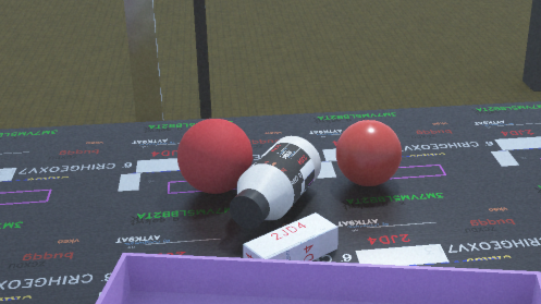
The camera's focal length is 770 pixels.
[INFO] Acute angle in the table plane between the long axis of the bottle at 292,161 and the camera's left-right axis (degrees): 64
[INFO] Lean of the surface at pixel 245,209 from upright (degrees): 0
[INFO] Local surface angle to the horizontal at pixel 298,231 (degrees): 0
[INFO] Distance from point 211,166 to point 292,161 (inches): 2.7
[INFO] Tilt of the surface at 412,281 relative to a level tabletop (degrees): 90
